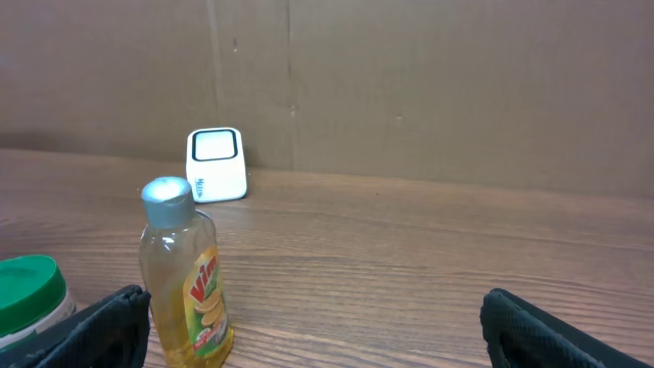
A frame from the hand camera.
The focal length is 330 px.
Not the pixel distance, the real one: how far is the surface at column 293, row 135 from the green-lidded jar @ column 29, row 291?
About 46.9cm.
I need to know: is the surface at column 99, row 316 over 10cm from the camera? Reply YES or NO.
NO.
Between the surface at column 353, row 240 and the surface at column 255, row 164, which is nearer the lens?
The surface at column 353, row 240.
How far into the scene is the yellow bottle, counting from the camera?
About 23.2cm.
